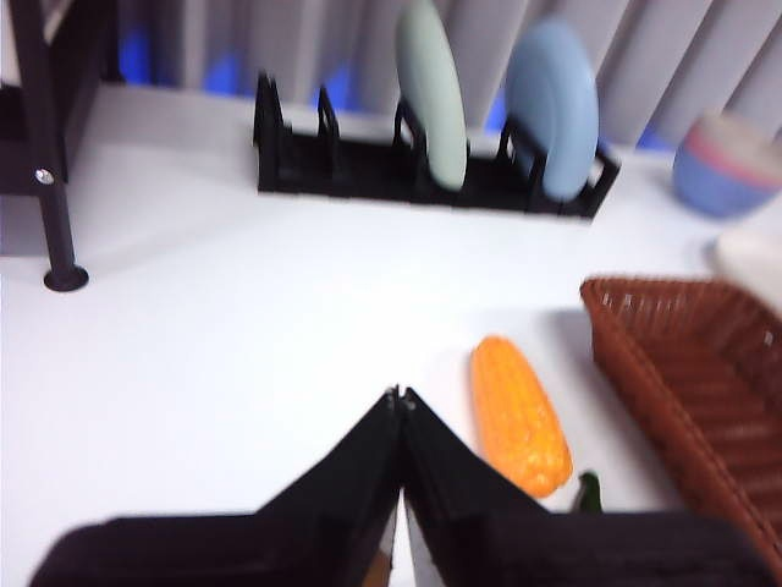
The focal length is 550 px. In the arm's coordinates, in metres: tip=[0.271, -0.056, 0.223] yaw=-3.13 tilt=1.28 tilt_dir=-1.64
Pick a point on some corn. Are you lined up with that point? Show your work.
Corn: pixel (519, 415)
Going straight down, the gripper lands: below the image
Offset right in the image: about 0.116 m
Offset up in the image: about 0.143 m
Image right, in the arm's axes = (cos(yaw), sin(yaw)) = (cos(-3.13), sin(-3.13)) = (-1.000, -0.012)
Image up, in the arm's axes = (-sin(yaw), cos(yaw)) = (0.012, -1.000)
Move = offset right * image right + offset up * image up = 0.116 * (-1.000, -0.012) + 0.143 * (0.012, -1.000) = (-0.114, -0.144) m
Goal = tip + move = (0.271, -0.056) + (-0.114, -0.144) = (0.157, -0.200) m
Distance to move = sqrt((-0.114)^2 + (-0.144)^2) = 0.184 m
Lined up (within 0.02 m)? 0.184 >= 0.02, so no
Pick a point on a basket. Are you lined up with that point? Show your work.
Basket: pixel (684, 368)
Going straight down, the gripper lands: below the image
Offset right in the image: about 0.297 m
Offset up in the image: about 0.251 m
Image right, in the arm's axes = (cos(yaw), sin(yaw)) = (cos(-3.13), sin(-3.13)) = (-1.000, -0.012)
Image up, in the arm's axes = (-sin(yaw), cos(yaw)) = (0.012, -1.000)
Move = offset right * image right + offset up * image up = 0.297 * (-1.000, -0.012) + 0.251 * (0.012, -1.000) = (-0.294, -0.255) m
Goal = tip + move = (0.271, -0.056) + (-0.294, -0.255) = (-0.023, -0.311) m
Distance to move = sqrt((-0.294)^2 + (-0.255)^2) = 0.389 m
Lined up (within 0.02 m)? 0.389 >= 0.02, so no
